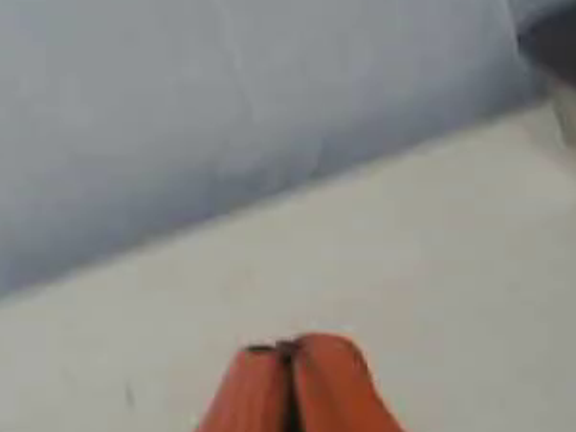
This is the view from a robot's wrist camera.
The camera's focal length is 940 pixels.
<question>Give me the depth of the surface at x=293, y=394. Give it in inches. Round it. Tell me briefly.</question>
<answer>Roughly 4 inches.</answer>
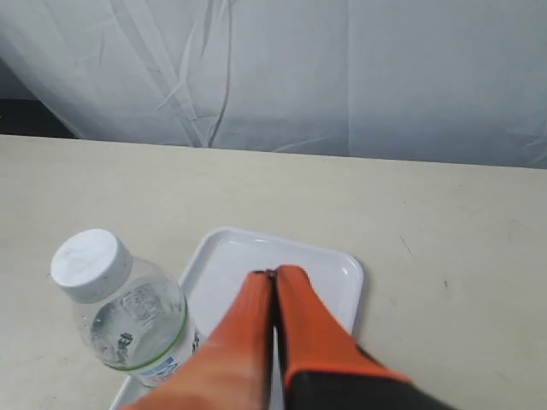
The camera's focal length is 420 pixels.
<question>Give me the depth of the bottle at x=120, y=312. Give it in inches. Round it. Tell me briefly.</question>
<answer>Roughly 10 inches.</answer>
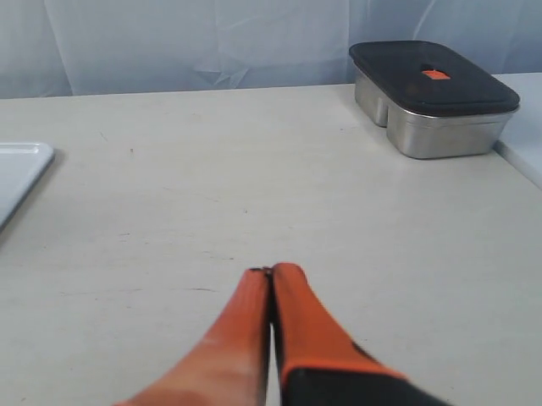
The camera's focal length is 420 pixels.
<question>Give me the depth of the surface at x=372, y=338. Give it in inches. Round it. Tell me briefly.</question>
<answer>Roughly 12 inches.</answer>
